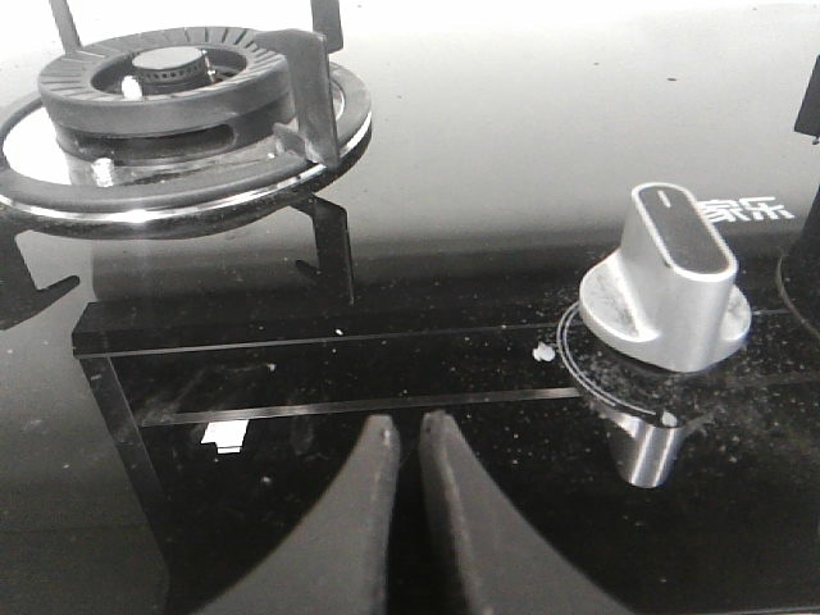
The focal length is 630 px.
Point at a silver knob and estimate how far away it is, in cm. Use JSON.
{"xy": [661, 300], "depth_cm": 14.8}
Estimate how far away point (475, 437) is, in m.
0.155
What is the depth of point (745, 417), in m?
0.156
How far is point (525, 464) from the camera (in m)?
0.148
